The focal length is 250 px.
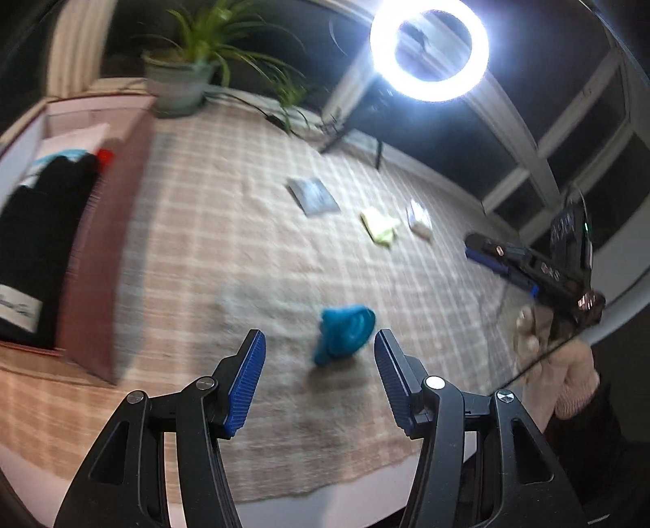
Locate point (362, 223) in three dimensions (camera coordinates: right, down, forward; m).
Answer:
(0.069, -0.078, 0.407)

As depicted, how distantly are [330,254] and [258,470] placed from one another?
26.7 centimetres

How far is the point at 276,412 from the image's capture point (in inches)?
7.49

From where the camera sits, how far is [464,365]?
0.337m

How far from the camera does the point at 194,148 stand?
0.322 metres

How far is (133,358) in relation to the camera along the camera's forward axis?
153mm

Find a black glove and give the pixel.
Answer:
(36,227)

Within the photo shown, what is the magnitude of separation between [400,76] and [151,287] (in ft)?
1.738

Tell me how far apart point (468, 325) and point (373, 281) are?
229 millimetres

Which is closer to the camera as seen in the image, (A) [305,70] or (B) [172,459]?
(B) [172,459]

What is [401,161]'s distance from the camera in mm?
715

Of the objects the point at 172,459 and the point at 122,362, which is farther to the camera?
the point at 122,362

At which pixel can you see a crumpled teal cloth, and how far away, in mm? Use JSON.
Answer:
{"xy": [345, 331], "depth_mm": 233}

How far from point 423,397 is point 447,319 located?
0.357 metres

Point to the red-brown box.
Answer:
(106, 227)

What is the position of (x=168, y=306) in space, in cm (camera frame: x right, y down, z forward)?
(-13.8, 3.3, 19.5)

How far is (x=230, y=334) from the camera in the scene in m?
0.211

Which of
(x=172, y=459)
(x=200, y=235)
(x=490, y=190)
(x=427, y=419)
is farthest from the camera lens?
(x=490, y=190)

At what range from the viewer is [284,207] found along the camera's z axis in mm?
339

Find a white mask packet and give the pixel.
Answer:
(73, 137)

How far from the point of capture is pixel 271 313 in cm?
24.3
